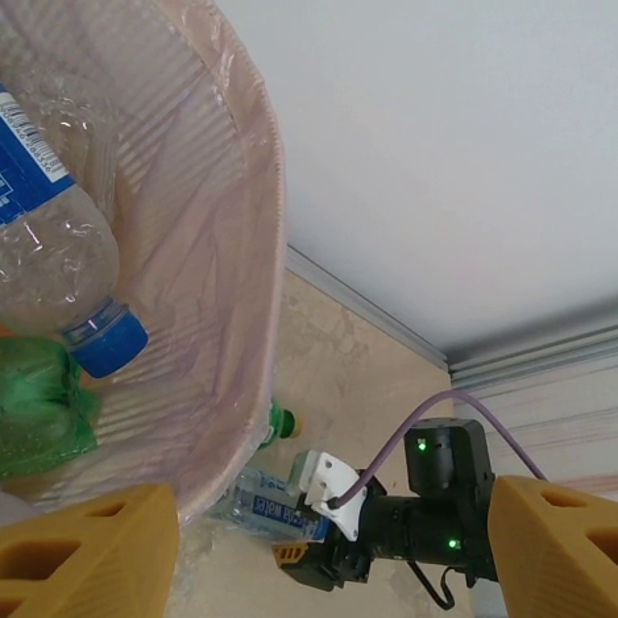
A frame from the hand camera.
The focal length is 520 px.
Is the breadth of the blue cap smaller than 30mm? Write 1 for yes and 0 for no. 1
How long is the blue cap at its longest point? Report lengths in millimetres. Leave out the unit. 29
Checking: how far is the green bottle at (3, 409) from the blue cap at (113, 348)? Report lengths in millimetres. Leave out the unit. 47
